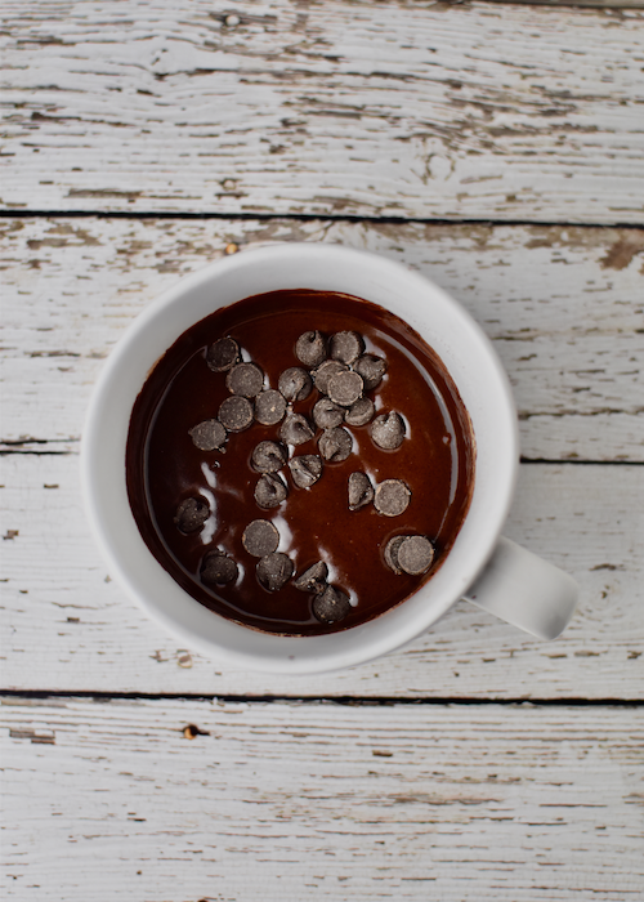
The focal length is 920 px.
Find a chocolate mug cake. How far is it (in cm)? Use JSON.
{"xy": [299, 461], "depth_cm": 24.3}
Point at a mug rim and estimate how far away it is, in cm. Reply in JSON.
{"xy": [193, 617], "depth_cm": 22.3}
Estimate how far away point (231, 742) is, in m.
0.277
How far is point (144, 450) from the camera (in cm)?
24.7
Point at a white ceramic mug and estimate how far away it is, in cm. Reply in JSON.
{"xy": [475, 537], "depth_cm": 21.4}
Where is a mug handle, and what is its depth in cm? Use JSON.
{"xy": [526, 590], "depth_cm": 20.7}
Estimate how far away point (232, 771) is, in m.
0.278
